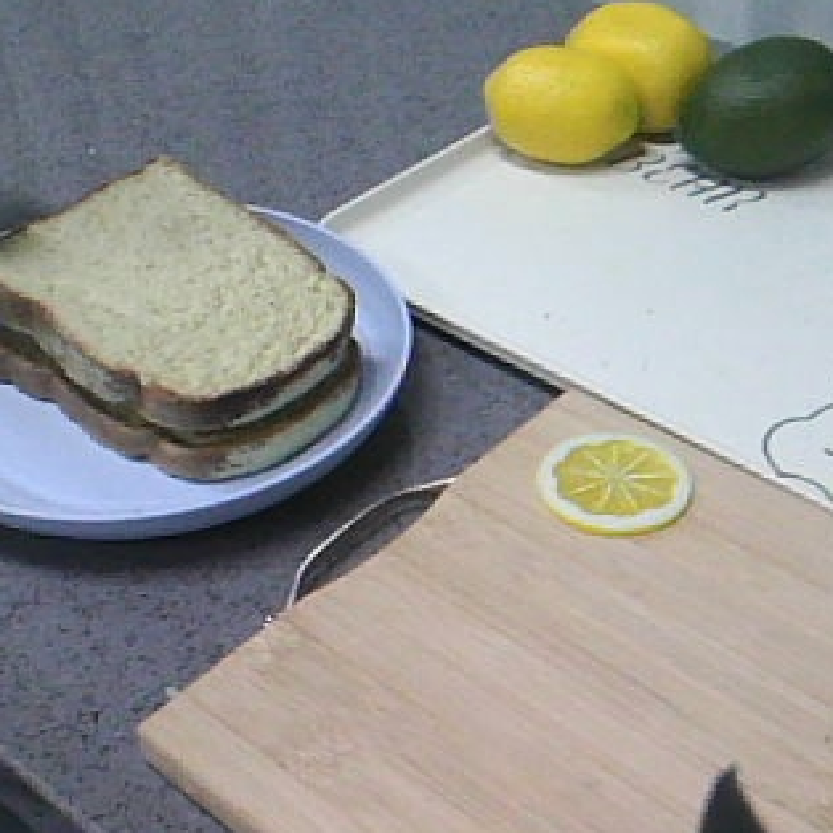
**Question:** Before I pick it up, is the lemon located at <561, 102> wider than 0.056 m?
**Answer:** yep

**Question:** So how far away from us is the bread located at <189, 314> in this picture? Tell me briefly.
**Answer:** 0.52 m from the camera.

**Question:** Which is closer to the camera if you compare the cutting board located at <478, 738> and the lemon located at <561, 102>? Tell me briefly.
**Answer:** The cutting board.

